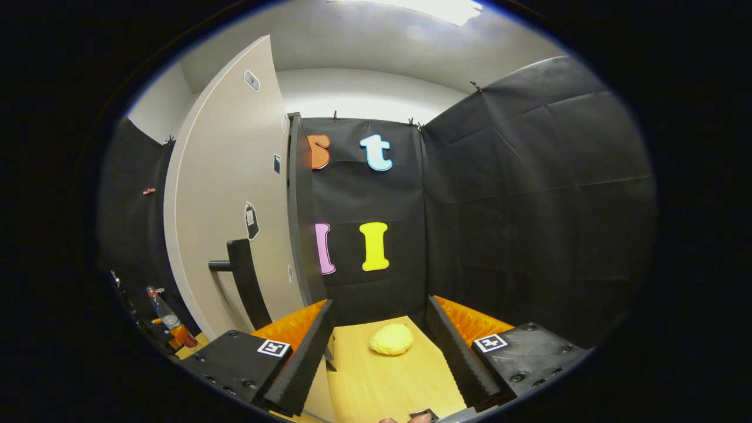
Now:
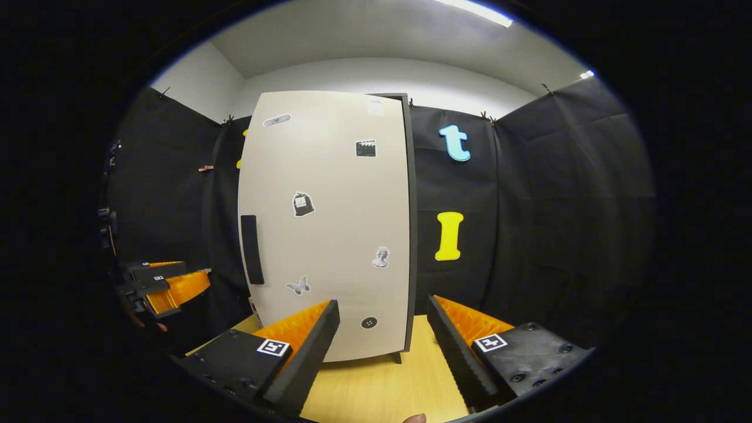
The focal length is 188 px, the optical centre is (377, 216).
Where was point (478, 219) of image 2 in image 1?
[405, 227]
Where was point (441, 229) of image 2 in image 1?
[365, 240]
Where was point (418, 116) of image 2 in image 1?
[341, 128]
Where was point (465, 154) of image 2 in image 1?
[386, 163]
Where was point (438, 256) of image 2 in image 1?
[365, 267]
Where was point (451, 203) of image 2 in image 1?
[374, 213]
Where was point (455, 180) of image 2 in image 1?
[377, 190]
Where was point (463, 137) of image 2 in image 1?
[385, 146]
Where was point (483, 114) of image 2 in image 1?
[410, 120]
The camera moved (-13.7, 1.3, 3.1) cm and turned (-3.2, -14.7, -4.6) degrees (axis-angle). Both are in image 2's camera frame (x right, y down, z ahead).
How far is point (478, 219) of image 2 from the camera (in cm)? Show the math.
Same point in image 1: (405, 227)
Lens distortion: too large to triangulate
Depth ≈ 82.4 cm
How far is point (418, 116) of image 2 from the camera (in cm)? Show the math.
Same point in image 1: (341, 128)
Lens distortion: too large to triangulate
Depth ≈ 82.8 cm
